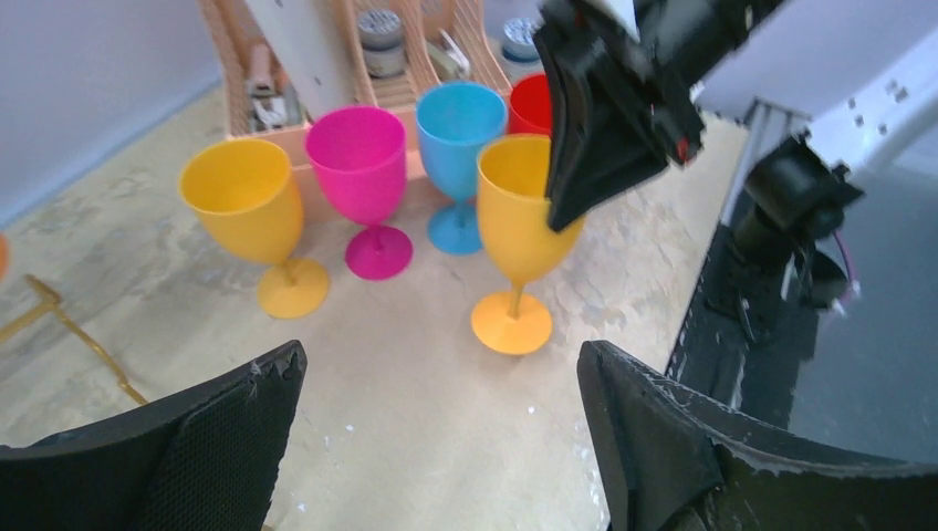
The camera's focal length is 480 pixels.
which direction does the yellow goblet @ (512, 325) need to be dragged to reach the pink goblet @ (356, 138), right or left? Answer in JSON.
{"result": "left"}
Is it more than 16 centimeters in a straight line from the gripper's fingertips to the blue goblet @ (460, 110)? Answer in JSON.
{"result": true}
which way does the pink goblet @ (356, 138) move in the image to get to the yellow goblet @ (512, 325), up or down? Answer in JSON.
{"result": "down"}
